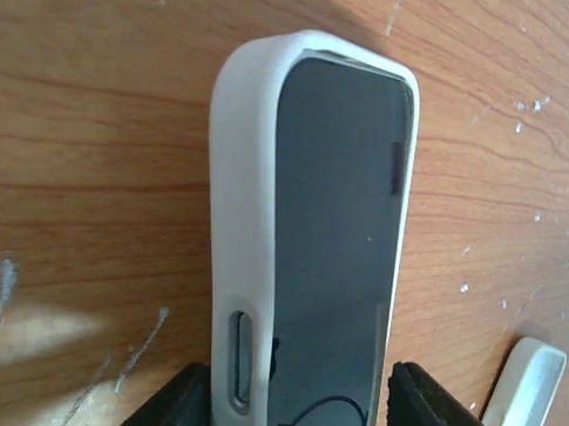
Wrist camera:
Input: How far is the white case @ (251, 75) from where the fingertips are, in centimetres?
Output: 6
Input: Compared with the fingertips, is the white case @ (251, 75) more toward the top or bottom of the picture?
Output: top
